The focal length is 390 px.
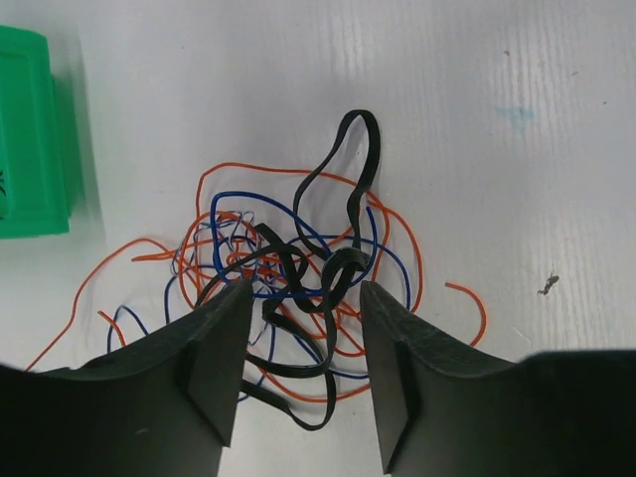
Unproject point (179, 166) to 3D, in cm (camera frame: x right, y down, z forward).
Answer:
(-8.8, -4.8, 24.1)

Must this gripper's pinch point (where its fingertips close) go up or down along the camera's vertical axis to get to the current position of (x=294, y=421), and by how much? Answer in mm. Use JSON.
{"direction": "down", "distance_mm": 91}

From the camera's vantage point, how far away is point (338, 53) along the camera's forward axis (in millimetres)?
208

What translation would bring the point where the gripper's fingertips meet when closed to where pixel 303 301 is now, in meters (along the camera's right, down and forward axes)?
(-0.004, 0.016, 0.069)

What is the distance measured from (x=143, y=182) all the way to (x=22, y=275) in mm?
132

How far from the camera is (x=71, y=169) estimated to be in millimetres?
265

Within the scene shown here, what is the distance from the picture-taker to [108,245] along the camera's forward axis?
262mm

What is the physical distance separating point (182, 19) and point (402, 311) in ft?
0.738

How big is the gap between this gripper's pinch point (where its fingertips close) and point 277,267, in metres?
0.071

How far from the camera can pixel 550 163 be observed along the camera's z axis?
0.604 ft

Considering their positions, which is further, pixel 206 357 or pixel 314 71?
pixel 314 71

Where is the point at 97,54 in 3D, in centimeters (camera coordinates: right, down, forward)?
(-14.6, -12.4, 25.1)

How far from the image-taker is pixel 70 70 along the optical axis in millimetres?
258

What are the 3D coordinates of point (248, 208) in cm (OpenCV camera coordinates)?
(-4.3, -2.1, 23.0)

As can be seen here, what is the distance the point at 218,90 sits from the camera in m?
0.229

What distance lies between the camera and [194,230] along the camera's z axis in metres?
0.242

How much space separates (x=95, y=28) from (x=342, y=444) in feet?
0.996

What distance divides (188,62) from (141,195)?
0.289ft

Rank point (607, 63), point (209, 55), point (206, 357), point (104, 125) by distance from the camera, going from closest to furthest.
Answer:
1. point (206, 357)
2. point (607, 63)
3. point (209, 55)
4. point (104, 125)

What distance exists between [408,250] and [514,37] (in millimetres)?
114

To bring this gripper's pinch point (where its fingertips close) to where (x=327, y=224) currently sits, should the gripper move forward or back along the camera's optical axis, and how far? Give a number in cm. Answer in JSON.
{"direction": "forward", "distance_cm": 6.8}

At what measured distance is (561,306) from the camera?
0.188 meters

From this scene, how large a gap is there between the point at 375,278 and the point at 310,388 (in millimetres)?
77

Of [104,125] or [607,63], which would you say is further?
[104,125]

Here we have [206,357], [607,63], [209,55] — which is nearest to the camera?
[206,357]

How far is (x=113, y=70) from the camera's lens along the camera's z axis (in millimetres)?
249

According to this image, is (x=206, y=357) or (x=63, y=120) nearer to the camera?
(x=206, y=357)
